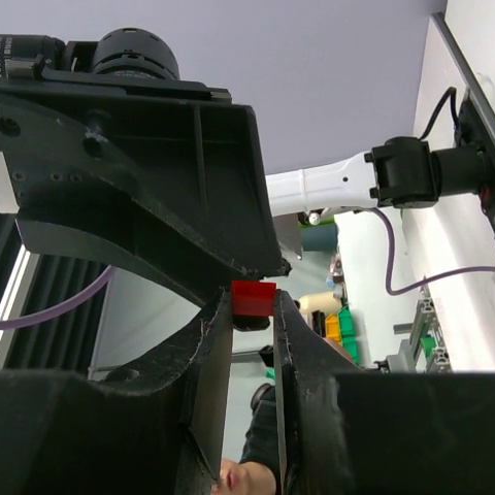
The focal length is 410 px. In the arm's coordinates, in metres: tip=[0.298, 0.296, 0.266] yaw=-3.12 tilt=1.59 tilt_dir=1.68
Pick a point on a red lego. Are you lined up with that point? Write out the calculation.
Red lego: pixel (254, 297)
Spot straight below the gripper: right of the picture
Error right in the picture ≈ -0.008 m
Error up in the picture ≈ 0.005 m
Picture right, in the arm's axes = (cos(yaw), sin(yaw)) = (cos(-3.12), sin(-3.12)) = (-1.000, -0.022)
Picture up, in the arm's axes = (-sin(yaw), cos(yaw)) = (0.022, -1.000)
Move = error right × picture right + error up × picture up = -0.008 × (-1.000, -0.022) + 0.005 × (0.022, -1.000) = (0.008, -0.005) m
Goal = tip + move = (0.298, 0.296) + (0.008, -0.005) = (0.306, 0.291) m
Length of the move = √(0.008² + (-0.005)²) = 0.009 m
Lined up (within 0.02 m)? 0.009 < 0.02, so yes
